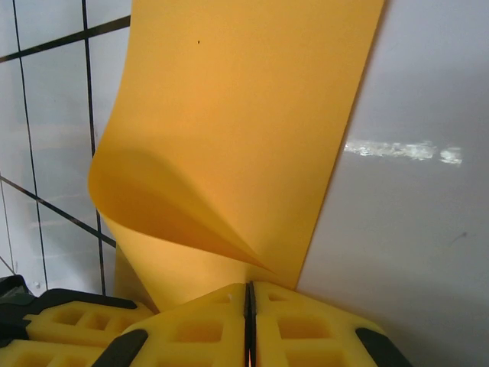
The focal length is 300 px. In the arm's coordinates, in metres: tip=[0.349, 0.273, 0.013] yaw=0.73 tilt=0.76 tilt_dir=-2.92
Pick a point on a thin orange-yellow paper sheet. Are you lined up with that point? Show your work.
Thin orange-yellow paper sheet: pixel (212, 164)
Where the gripper would land if it went straight down: (255, 295)
Gap right in the image ~ -0.014 m
Gap up in the image ~ 0.041 m
Image right, in the arm's axes = (cos(yaw), sin(yaw)) = (cos(0.73), sin(0.73)) = (0.745, 0.667)
Image up, in the arm's axes = (-sin(yaw), cos(yaw)) = (-0.667, 0.745)
Move = gap right * image right + gap up * image up = -0.014 * (0.745, 0.667) + 0.041 * (-0.667, 0.745) = (-0.038, 0.021) m
New position = tip + move = (0.349, 0.273) + (-0.038, 0.021) = (0.311, 0.294) m
Length of the move = sqrt((-0.038)**2 + 0.021**2) = 0.043 m
Lined up (within 0.02 m)? 0.043 >= 0.02, so no
